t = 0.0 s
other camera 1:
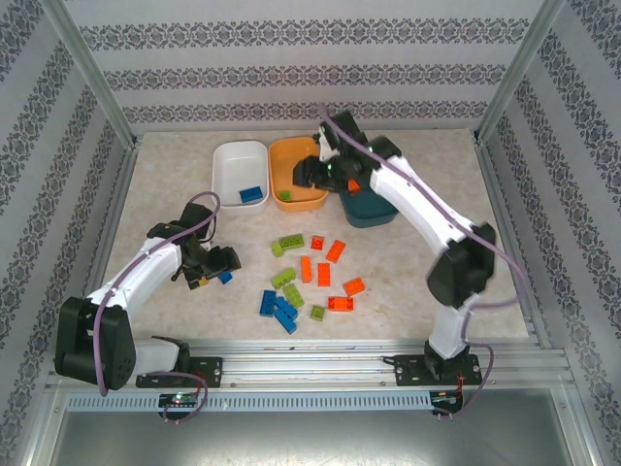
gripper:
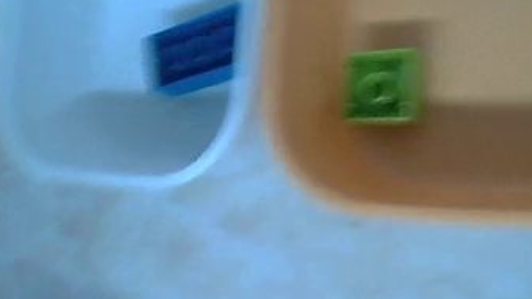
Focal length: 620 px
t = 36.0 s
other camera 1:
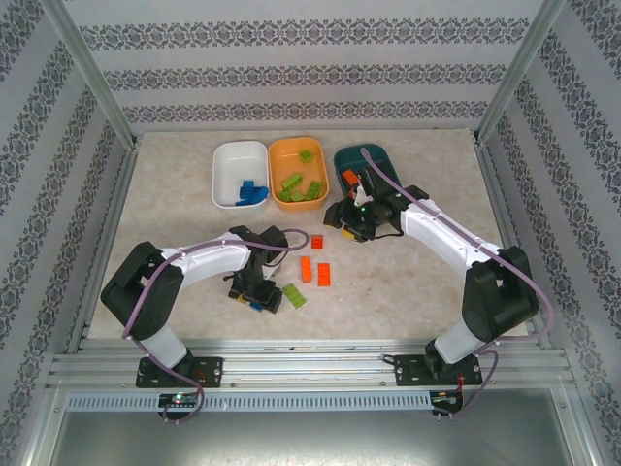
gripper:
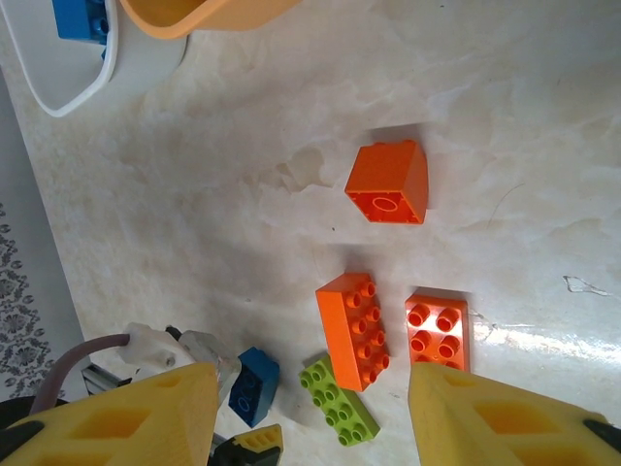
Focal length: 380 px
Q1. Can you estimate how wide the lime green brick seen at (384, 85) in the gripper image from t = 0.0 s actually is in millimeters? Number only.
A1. 34

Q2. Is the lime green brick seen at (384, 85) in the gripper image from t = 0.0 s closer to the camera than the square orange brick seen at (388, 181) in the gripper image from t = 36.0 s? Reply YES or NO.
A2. NO

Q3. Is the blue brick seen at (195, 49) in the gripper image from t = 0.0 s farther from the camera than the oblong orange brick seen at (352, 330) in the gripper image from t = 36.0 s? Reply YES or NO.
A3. YES

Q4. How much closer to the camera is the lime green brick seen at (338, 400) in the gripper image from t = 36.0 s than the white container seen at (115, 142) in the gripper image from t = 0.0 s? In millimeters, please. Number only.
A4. 117

